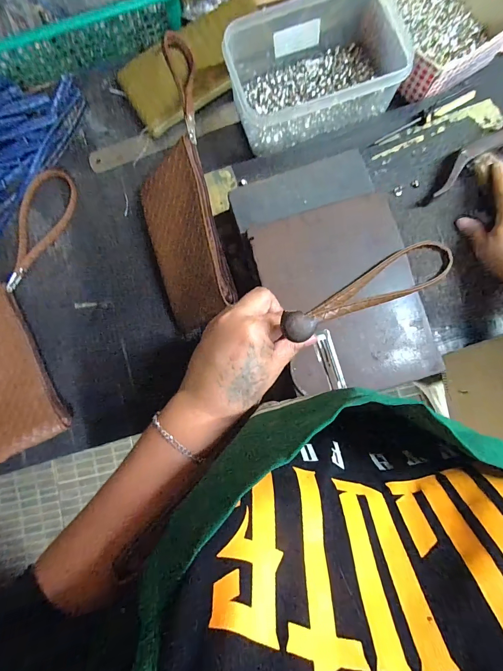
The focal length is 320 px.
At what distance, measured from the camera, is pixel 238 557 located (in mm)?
134

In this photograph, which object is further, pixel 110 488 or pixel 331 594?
pixel 110 488

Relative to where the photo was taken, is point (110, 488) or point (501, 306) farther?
point (501, 306)

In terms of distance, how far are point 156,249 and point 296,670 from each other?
38.8 cm

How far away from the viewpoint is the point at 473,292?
0.376 m

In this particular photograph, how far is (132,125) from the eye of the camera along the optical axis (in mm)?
444

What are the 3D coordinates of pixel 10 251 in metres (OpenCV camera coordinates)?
(-0.320, -0.112, 0.430)

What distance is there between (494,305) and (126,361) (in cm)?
44.7

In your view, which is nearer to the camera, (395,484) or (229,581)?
(229,581)

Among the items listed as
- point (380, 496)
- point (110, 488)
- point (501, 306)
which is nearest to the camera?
point (380, 496)

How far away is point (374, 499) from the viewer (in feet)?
0.592

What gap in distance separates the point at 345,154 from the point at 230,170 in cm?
14.6

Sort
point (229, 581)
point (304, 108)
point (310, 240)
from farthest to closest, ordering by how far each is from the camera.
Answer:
point (304, 108)
point (310, 240)
point (229, 581)

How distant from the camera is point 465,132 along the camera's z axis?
39.8cm

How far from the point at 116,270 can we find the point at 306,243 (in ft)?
0.844

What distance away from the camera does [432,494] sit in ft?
0.584

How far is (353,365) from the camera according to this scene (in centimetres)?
29.0

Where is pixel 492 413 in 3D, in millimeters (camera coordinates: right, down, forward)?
(456, 148, 615)

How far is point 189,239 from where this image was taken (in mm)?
370

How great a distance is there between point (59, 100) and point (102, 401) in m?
0.412

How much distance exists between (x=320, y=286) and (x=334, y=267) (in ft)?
0.073

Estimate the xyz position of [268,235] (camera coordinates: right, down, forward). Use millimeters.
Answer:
(16, -94, 306)

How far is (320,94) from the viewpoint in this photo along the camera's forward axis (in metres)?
0.426
